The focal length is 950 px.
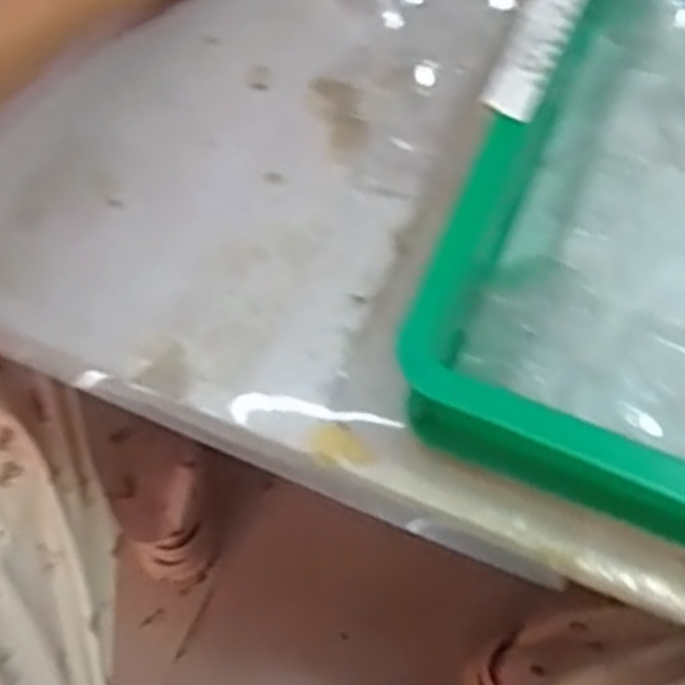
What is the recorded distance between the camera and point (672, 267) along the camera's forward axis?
445 mm

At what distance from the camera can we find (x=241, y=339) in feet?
1.521

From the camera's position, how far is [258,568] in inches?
45.80

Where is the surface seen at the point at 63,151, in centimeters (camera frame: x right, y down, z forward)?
(-14.3, -10.0, 50.0)

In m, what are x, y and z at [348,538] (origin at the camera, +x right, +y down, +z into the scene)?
(0.011, 0.230, 1.160)

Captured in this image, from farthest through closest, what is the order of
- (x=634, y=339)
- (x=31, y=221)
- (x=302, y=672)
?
(x=302, y=672), (x=31, y=221), (x=634, y=339)

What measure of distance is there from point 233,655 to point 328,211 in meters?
0.774

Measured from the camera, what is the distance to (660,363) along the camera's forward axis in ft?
1.386

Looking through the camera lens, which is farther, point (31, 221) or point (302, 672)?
point (302, 672)

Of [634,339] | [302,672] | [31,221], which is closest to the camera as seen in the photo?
[634,339]

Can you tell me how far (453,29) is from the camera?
1.683ft

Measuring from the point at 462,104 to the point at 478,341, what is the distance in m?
0.141

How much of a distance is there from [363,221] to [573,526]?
18.2 centimetres

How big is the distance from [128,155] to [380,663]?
77.2cm

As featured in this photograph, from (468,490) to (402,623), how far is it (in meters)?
0.735

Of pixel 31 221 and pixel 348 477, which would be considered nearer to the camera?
pixel 348 477

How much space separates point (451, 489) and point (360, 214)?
149 mm

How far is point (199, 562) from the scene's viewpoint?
1164 mm

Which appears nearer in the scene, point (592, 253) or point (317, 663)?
point (592, 253)

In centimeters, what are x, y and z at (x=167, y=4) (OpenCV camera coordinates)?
(-9.8, -19.2, 53.5)

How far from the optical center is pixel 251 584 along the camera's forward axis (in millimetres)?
1160

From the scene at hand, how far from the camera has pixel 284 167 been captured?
1.636ft

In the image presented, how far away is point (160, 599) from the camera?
1149 mm
